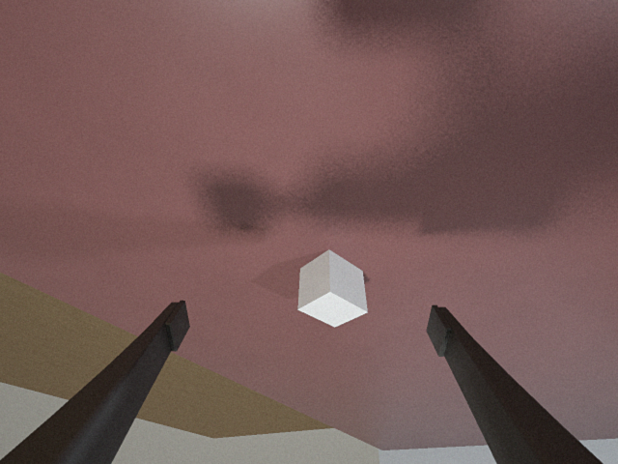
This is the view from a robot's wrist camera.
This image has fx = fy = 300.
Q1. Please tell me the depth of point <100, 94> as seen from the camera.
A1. Roughly 13.5 cm from the viewpoint.

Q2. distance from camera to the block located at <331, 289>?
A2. I'd say 18.7 cm.

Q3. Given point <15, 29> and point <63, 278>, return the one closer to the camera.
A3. Point <15, 29> is in front.

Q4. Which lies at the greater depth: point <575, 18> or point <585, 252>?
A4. I think point <585, 252>.

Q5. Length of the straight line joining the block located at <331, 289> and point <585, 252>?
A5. 17.7 cm or so.

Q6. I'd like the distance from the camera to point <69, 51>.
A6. Estimated at 12.2 cm.

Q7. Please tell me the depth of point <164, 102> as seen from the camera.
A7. That's 13.7 cm.

